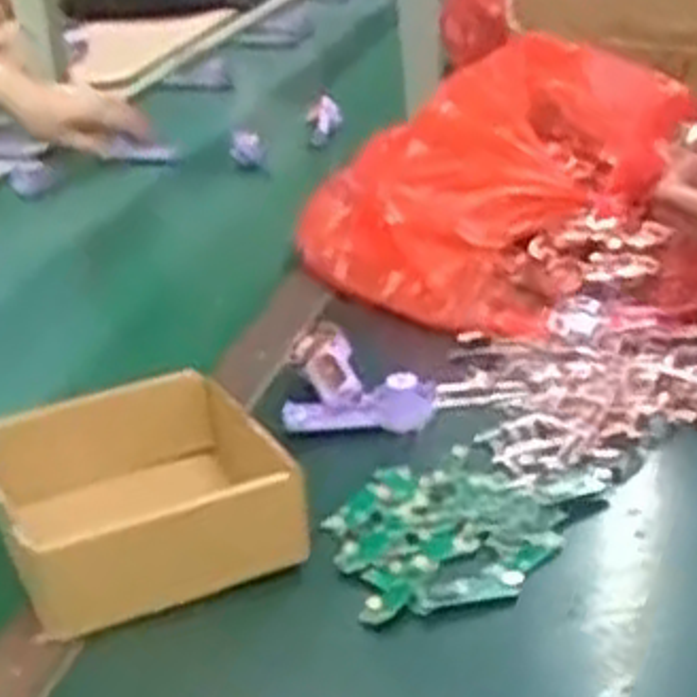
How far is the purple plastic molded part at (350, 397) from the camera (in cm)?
91.4
